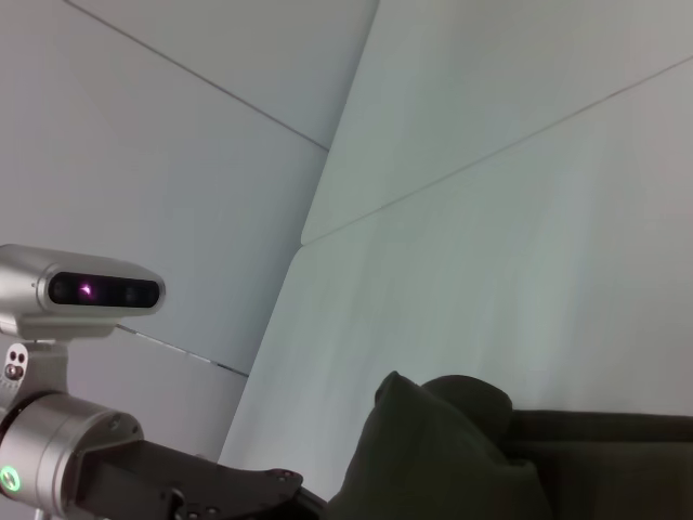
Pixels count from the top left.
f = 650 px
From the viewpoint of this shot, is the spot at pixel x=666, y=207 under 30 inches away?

Yep

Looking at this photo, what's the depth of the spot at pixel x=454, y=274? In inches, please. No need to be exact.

23

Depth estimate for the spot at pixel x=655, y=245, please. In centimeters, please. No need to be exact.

39

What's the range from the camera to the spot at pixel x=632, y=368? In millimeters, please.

366

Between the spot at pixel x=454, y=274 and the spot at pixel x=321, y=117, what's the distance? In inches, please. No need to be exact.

24

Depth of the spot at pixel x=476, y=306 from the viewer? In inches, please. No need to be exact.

21

